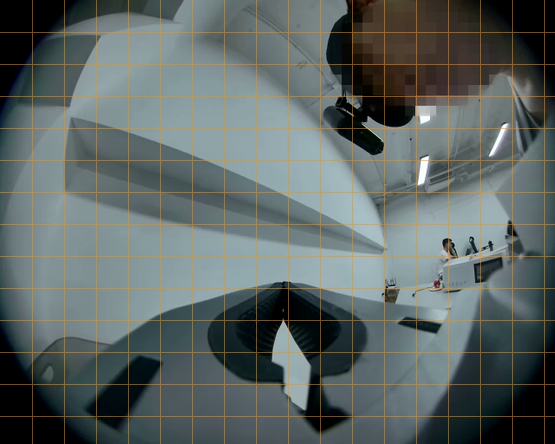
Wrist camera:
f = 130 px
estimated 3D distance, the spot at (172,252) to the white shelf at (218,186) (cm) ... 26.5
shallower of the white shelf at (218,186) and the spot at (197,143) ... spot at (197,143)
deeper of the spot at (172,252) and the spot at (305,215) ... spot at (305,215)
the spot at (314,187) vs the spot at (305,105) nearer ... spot at (314,187)
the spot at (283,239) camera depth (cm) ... 65.9
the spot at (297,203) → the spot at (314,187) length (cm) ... 21.3
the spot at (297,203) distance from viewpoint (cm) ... 56.2
